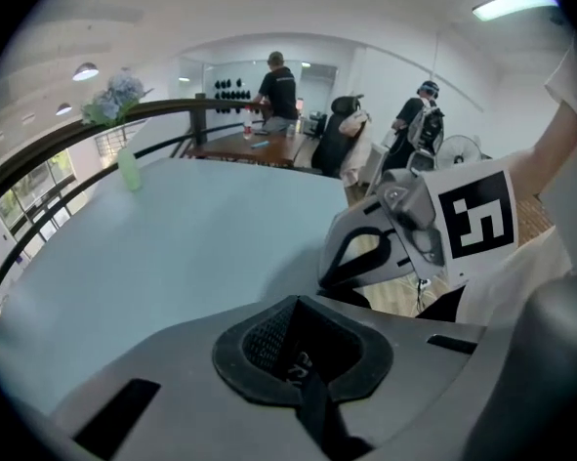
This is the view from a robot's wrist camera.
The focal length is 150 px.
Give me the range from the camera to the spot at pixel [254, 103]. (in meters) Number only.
1.294
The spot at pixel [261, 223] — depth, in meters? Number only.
0.264
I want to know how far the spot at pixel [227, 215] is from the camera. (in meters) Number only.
0.271
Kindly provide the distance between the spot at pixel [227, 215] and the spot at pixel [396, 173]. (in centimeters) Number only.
27.2
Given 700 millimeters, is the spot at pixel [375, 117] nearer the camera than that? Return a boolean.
False
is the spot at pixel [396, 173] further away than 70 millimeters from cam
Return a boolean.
True
